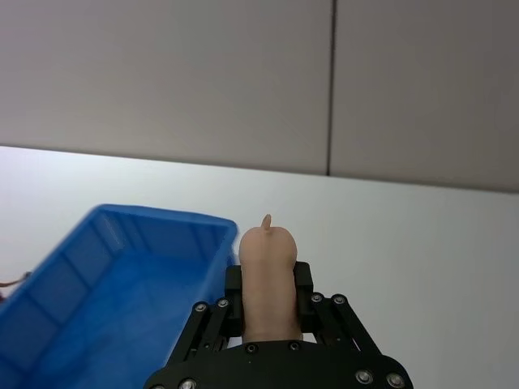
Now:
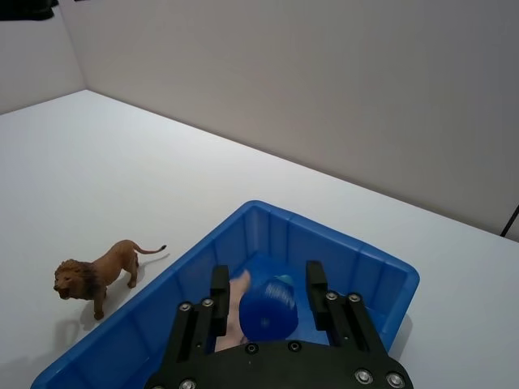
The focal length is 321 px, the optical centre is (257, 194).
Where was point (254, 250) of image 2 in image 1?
[118, 249]
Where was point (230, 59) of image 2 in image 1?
[60, 77]
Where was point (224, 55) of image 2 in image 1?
[52, 74]
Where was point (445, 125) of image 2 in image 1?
[254, 97]
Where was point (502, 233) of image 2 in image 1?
[327, 173]
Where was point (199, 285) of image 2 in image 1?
[62, 296]
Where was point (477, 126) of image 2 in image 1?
[276, 93]
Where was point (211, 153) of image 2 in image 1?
[72, 172]
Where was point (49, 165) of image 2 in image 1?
out of view
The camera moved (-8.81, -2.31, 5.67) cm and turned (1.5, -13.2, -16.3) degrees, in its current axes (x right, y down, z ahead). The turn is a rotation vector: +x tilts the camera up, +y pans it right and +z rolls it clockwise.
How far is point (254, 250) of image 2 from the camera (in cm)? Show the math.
In image 1: (118, 249)
Lens distortion: small
Without the rotation = (118, 249) rotated by (-1.5, 13.2, 16.3) degrees = (188, 225)
Disparity in x = 188 - 254 = -66 px
Pixels from centre = 188 - 257 = -69 px
Depth = (focal length * move right - pixels from centre * move ahead) / disparity = (321 * (-8.81) - (-69) * 5.67) / (-66) = (-2828.01 - (-391.23)) / (-66) = -2436.78 / (-66) = 36.9 cm
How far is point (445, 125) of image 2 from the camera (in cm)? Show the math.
In image 1: (254, 97)
Lens distortion: small
Without the rotation = (254, 97) rotated by (-1.5, 13.2, 16.3) degrees = (355, 117)
Disparity in x = 355 - 445 = -90 px
Pixels from centre = 355 - 257 = 98 px
Depth = (focal length * move right - pixels from centre * move ahead) / disparity = (321 * (-8.81) - 98 * 5.67) / (-90) = (-2828.01 - 555.66) / (-90) = -3383.67 / (-90) = 37.6 cm
